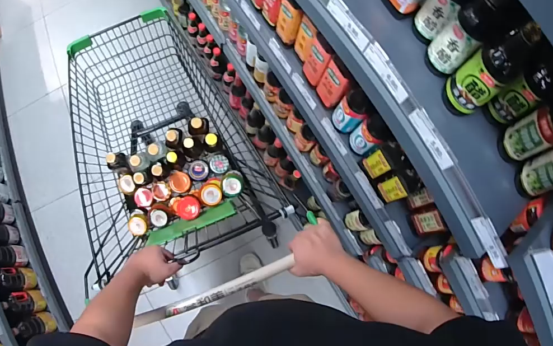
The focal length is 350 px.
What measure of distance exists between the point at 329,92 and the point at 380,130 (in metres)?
0.172

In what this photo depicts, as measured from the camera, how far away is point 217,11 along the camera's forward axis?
118.0cm

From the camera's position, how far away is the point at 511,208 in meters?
0.501

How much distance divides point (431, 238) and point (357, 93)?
41.8 cm

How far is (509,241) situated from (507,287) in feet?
0.315

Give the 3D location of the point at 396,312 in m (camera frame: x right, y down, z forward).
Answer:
(0.172, 0.205, 0.446)

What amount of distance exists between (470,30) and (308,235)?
0.463m

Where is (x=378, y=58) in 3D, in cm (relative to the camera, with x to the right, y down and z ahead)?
(16.5, -17.3, 50.5)

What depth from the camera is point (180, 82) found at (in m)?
1.235

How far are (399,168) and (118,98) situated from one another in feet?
3.369

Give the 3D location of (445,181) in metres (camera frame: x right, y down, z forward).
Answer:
(0.264, 0.024, 0.494)

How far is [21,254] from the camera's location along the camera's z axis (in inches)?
50.27

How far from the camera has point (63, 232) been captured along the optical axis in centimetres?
155.2

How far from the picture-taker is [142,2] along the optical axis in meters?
1.994

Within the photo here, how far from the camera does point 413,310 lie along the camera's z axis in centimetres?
43.6

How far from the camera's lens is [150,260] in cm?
64.7

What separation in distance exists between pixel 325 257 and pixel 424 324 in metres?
0.252

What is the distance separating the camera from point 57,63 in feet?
5.564
